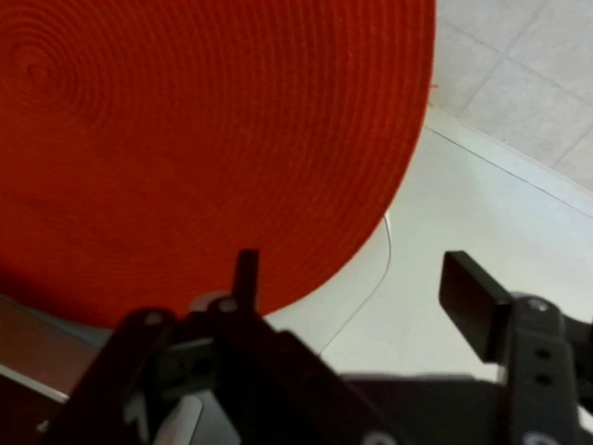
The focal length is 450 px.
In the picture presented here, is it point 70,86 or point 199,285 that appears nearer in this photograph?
point 70,86

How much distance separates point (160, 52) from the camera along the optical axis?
212 mm

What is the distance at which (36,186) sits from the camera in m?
0.264

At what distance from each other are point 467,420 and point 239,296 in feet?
0.212

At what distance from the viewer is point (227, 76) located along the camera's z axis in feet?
0.703

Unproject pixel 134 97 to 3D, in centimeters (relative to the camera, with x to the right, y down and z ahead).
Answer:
(-8.2, -6.3, 22.6)

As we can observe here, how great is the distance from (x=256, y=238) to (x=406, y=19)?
13.5 centimetres

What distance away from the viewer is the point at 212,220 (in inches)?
10.20

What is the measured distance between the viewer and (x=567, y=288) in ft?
2.259

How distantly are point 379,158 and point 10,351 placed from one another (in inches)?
9.79

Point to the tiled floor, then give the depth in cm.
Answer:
(566, 86), 85.1 cm

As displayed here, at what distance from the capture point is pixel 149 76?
21.9 centimetres

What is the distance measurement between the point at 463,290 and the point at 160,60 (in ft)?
0.552

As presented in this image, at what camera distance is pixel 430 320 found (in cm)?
47.6

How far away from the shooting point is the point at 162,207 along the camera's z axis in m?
0.259

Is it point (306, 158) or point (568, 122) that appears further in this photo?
point (568, 122)

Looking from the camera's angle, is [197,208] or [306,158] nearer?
[306,158]

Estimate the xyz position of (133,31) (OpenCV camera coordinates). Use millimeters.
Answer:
(-76, -89, 209)
